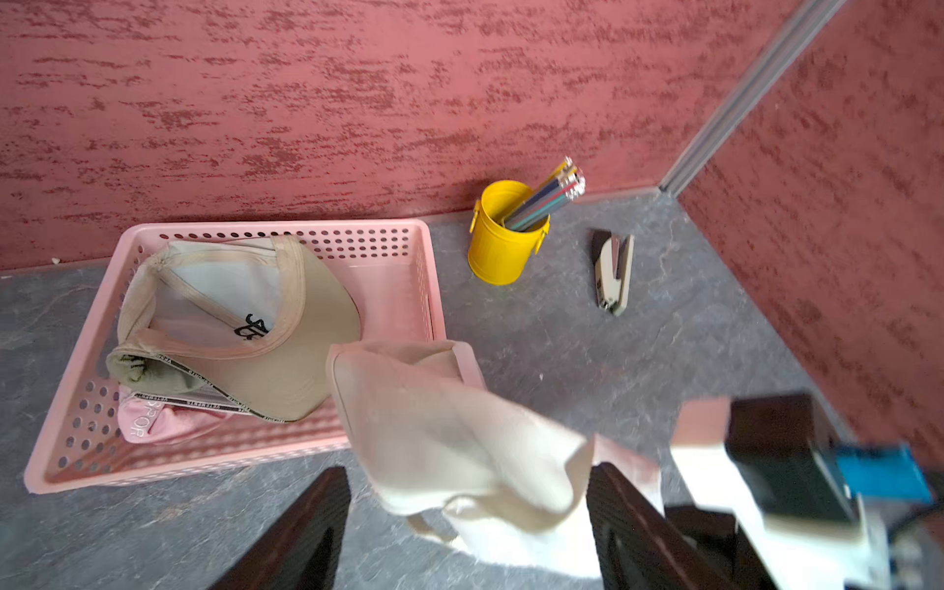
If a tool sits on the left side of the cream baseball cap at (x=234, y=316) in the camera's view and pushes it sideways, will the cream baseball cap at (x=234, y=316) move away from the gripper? No.
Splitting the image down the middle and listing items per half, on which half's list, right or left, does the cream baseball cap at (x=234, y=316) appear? Left.
